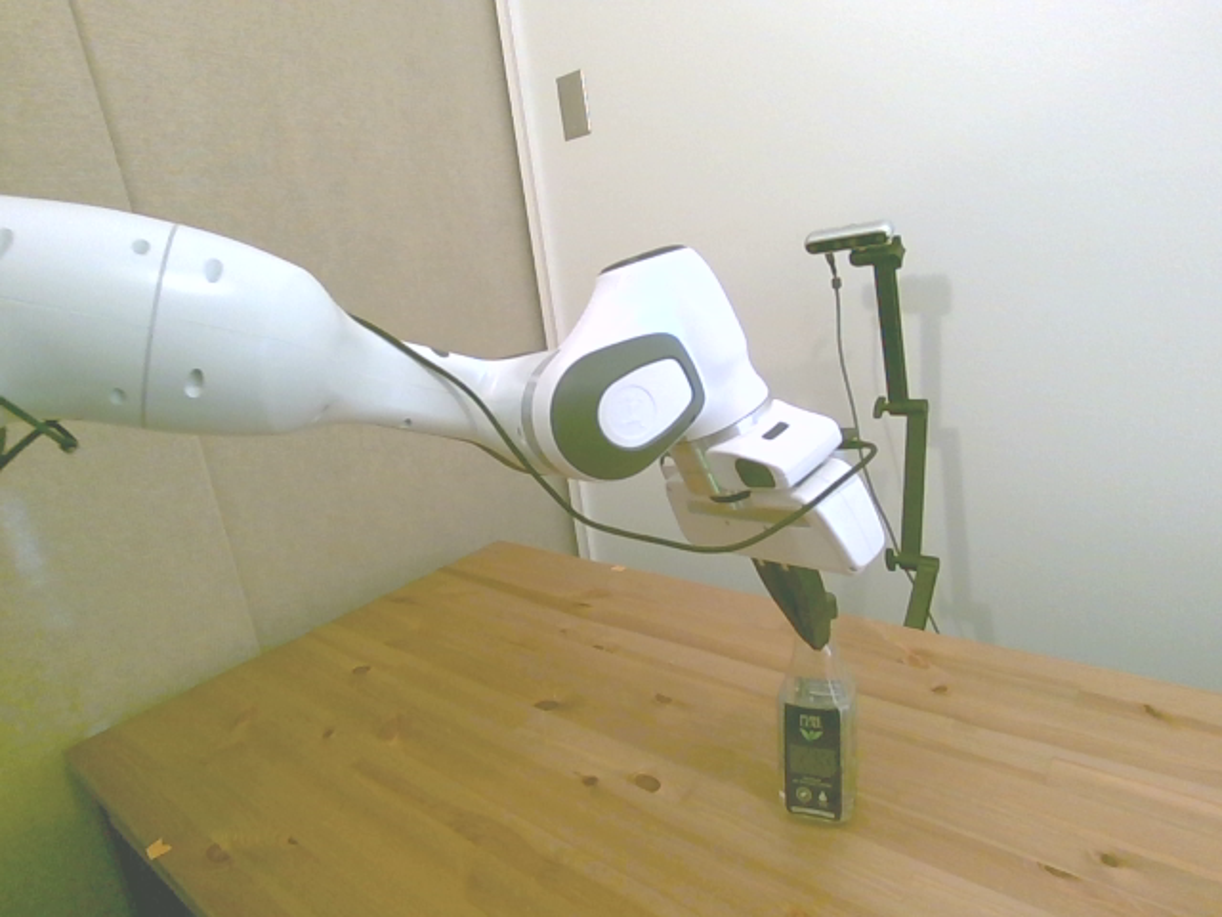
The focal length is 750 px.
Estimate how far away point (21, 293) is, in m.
0.338
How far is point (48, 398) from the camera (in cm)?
36.1
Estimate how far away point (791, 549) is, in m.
0.564
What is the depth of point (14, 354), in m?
0.343
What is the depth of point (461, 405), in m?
0.555
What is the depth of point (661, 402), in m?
0.485
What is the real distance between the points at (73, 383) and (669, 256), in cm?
34.4
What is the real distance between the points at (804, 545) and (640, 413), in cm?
16.7
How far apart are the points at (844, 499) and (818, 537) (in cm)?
3.9
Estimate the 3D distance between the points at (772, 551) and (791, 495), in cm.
8.7
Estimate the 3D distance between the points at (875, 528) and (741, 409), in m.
0.122
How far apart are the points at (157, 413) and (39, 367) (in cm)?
5.1
